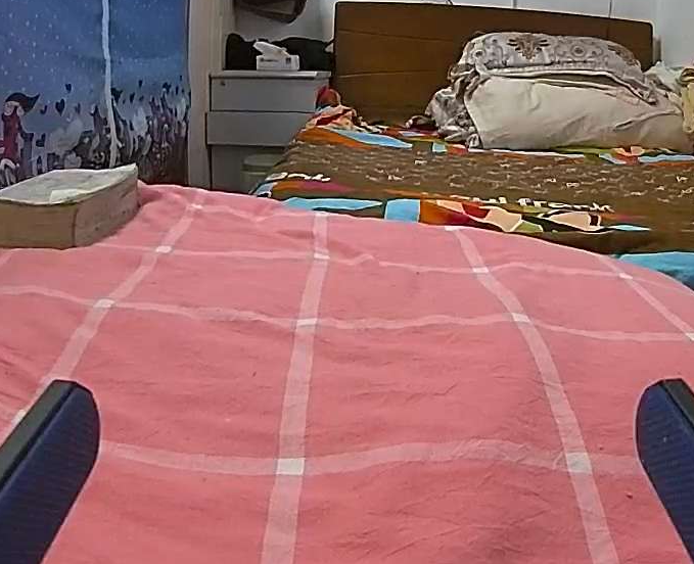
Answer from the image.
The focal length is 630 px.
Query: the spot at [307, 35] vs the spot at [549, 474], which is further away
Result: The spot at [307, 35]
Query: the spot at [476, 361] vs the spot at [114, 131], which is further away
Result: The spot at [114, 131]
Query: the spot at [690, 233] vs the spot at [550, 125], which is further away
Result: The spot at [550, 125]
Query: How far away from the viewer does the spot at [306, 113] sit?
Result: ~2.24 m
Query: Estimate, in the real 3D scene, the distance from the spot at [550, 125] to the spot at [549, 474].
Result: ~1.97 m
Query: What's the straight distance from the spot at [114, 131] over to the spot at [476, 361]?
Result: ~1.25 m
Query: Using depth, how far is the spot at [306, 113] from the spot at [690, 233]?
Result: ~1.69 m
